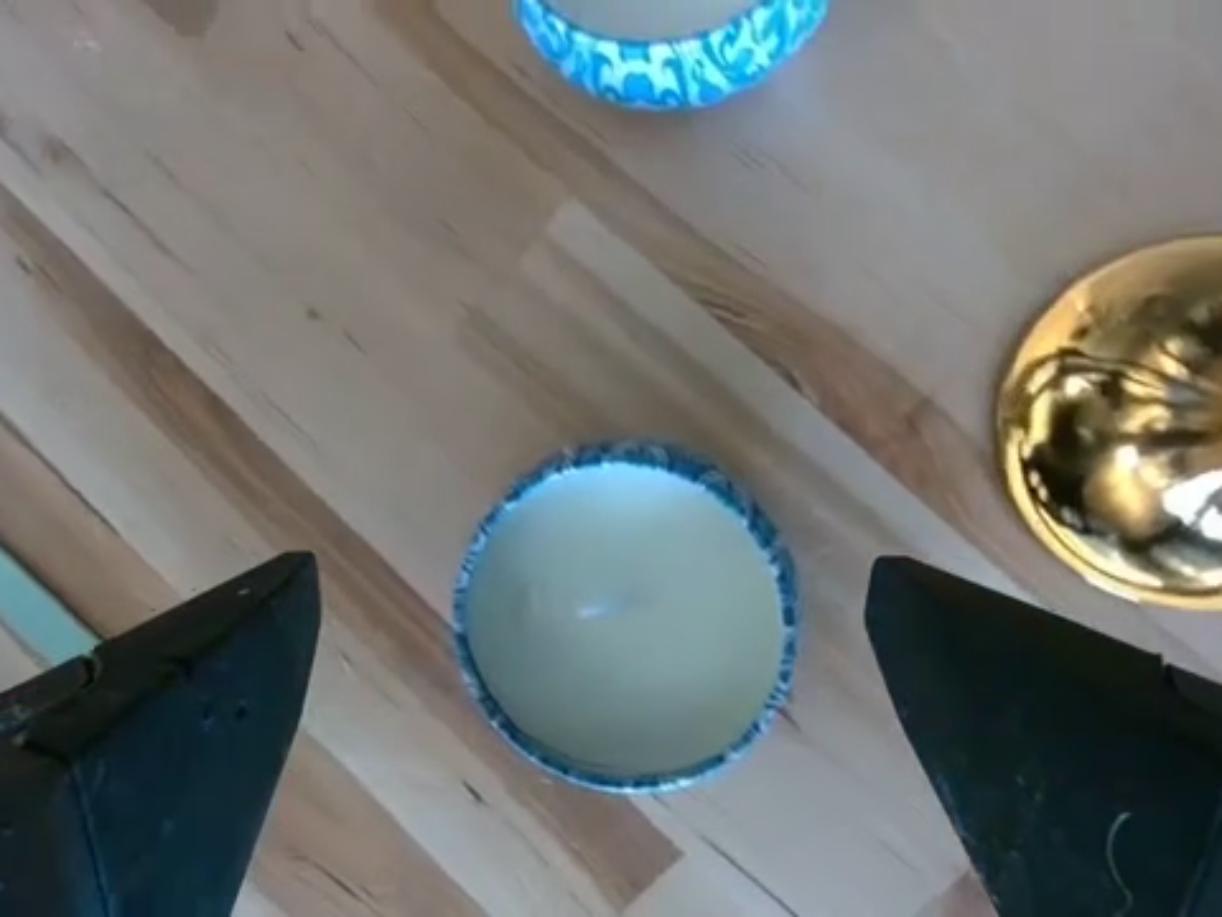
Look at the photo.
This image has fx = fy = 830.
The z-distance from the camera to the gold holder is 13.9 cm.
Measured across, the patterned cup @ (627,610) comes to 5.9 cm.
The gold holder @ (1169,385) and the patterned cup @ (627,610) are 10.0 cm apart.
